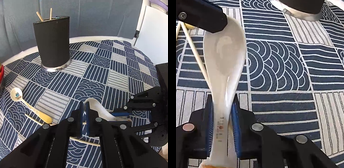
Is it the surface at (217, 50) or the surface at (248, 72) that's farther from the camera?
the surface at (248, 72)
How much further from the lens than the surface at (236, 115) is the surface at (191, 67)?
1.8 in
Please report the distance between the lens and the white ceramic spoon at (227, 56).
4.3 in
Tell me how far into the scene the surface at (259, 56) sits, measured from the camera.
6.8 in
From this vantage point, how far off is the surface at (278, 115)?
5.5 in
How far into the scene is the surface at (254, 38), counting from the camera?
7.3 in
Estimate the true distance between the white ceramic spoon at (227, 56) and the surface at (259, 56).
2.7 in
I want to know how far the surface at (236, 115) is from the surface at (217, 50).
2.0 in
